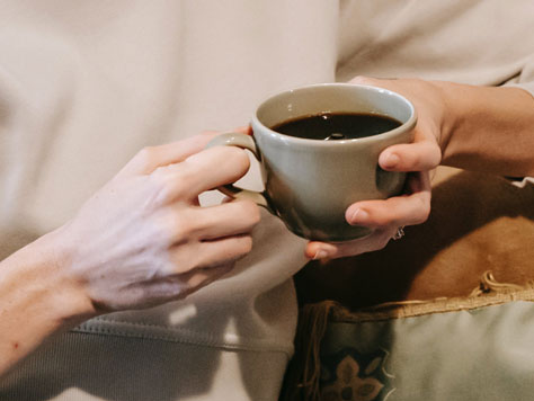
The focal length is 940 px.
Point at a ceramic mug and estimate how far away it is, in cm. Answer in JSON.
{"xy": [322, 162], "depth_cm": 49.9}
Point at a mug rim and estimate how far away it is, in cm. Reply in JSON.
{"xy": [337, 142], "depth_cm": 49.0}
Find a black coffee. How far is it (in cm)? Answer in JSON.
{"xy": [337, 125], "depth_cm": 56.4}
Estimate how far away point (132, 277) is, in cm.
54.5
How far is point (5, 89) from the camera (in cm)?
61.8
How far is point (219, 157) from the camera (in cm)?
51.8
